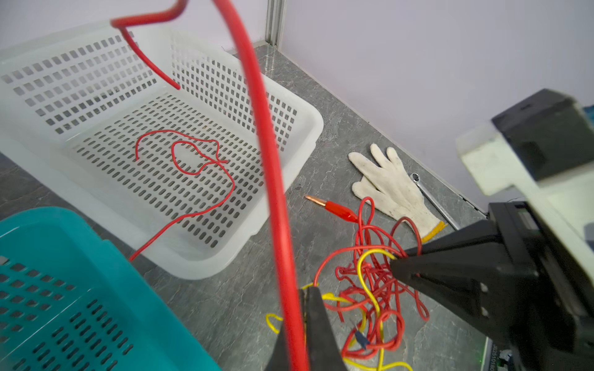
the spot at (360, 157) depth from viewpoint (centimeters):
42.0
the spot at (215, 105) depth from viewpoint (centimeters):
38.7
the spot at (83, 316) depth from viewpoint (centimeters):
21.8
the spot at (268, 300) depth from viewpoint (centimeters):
26.9
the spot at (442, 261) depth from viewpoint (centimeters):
14.8
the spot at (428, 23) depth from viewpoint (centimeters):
39.4
